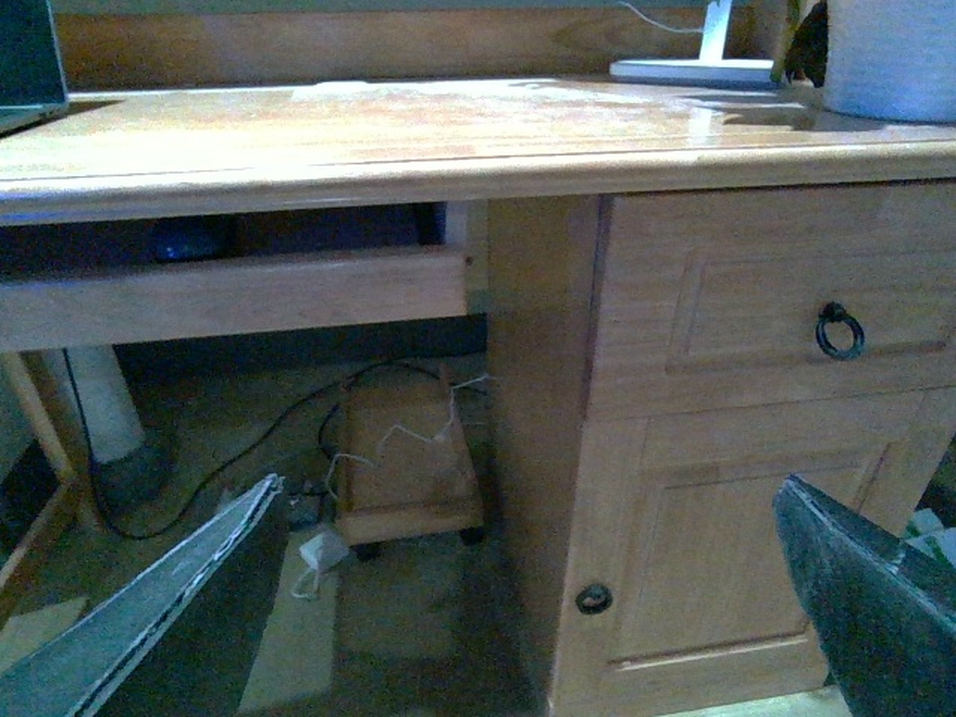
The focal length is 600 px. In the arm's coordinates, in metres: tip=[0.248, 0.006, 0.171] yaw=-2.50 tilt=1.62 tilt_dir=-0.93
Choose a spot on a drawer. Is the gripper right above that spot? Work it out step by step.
Drawer: at (777, 277)
Spot straight below the gripper: (524, 543)
Error right in the image ≈ 0.216 m
Error up in the image ≈ 0.353 m
Image right, in the arm's axes = (cos(yaw), sin(yaw)) = (cos(-2.50), sin(-2.50)) = (-0.801, -0.598)
Image up, in the arm's axes = (-sin(yaw), cos(yaw)) = (0.598, -0.801)
Move = error right × image right + error up × image up = 0.216 × (-0.801, -0.598) + 0.353 × (0.598, -0.801) = (0.038, -0.412) m
Target = tip + move = (0.248, 0.006) + (0.038, -0.412) = (0.286, -0.406) m
Length of the move = √(0.038² + (-0.412)²) = 0.414 m
Lined up (within 0.02 m)? 0.414 ≥ 0.02, so no
